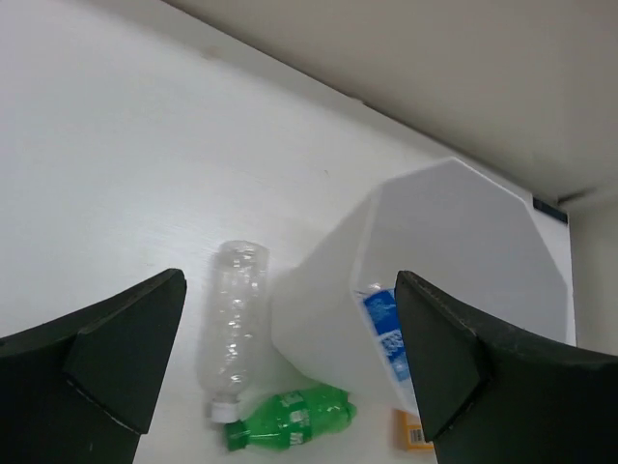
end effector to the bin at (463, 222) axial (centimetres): 16.9
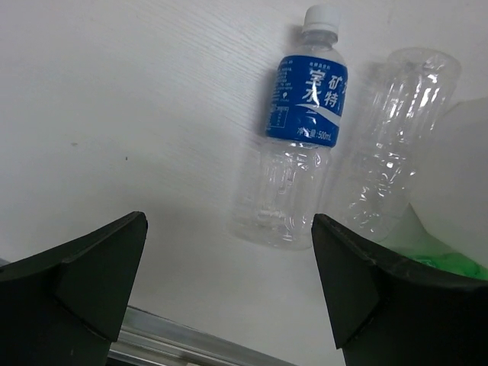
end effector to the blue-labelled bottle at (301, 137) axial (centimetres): 10.1
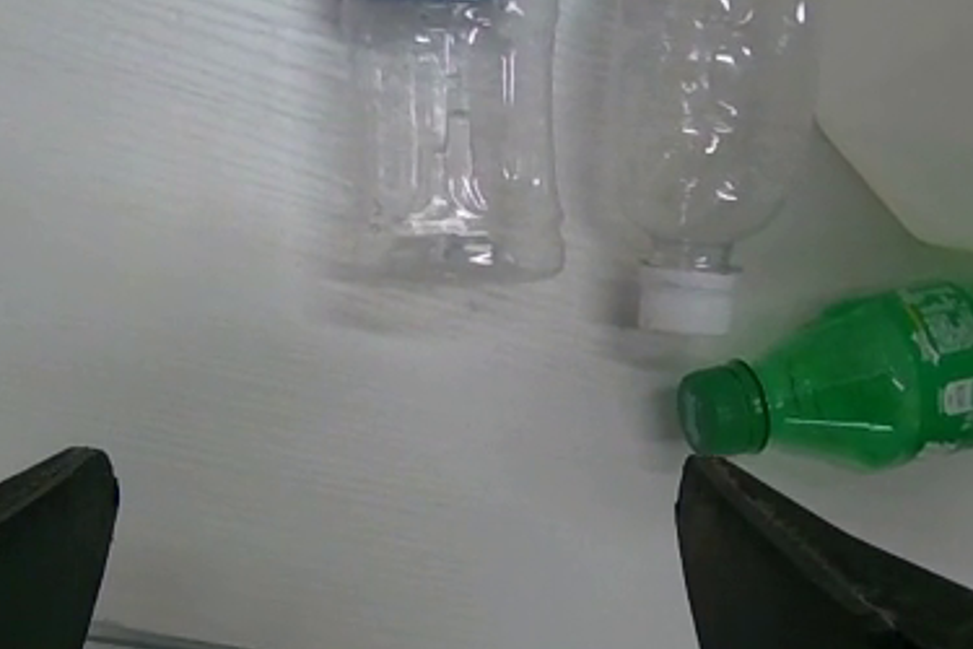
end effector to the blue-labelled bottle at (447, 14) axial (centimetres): 19.5
